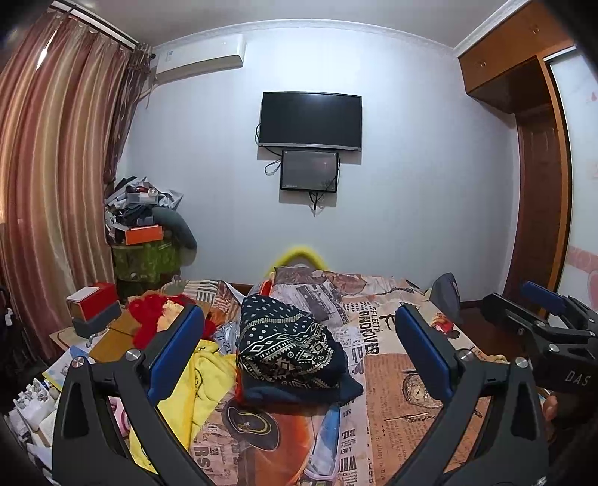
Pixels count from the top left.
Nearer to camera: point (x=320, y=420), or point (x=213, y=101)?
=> Point (x=320, y=420), it seems.
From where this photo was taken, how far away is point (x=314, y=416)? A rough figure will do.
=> Estimated at 15 inches.
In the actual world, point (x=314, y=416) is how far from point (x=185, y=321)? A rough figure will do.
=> ~18 inches
